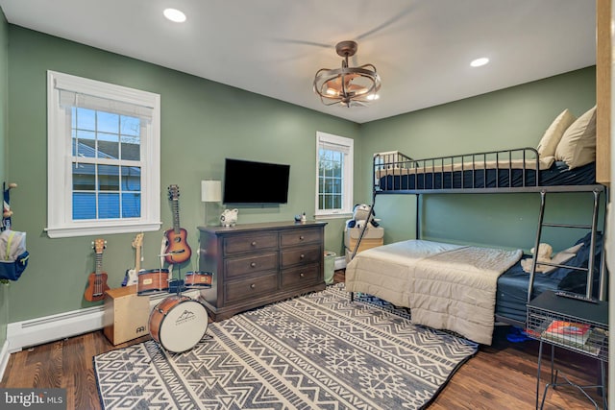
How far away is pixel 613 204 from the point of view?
12.9 inches

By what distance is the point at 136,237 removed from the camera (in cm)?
284

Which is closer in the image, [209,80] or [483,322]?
[483,322]

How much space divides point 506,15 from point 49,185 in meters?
3.92

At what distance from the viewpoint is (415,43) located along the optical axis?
8.38ft

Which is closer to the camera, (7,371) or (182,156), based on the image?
(7,371)

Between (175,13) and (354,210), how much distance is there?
3755 mm

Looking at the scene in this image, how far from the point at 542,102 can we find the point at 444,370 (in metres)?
3.18

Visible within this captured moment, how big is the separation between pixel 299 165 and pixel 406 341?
9.06 feet

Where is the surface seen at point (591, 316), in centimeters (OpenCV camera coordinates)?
(154, 60, 155)

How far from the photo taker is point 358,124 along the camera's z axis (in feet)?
17.2

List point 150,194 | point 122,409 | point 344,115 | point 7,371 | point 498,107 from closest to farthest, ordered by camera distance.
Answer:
point 122,409 → point 7,371 → point 150,194 → point 498,107 → point 344,115

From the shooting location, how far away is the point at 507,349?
7.91 feet

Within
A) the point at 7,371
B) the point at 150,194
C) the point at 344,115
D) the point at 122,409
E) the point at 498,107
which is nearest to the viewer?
the point at 122,409

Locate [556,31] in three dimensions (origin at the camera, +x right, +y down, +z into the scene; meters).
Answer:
(2.04, -1.42, 2.34)

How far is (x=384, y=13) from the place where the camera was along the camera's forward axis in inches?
84.8

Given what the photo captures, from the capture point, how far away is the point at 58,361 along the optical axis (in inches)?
84.9

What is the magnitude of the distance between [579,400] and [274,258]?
105 inches

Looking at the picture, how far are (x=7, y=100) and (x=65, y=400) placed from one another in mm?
2272

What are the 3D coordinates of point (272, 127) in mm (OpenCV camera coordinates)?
(-490, -1088, 4004)

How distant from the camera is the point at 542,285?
7.11 feet

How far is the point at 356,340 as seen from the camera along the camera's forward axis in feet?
8.18

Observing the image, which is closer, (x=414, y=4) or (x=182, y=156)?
(x=414, y=4)
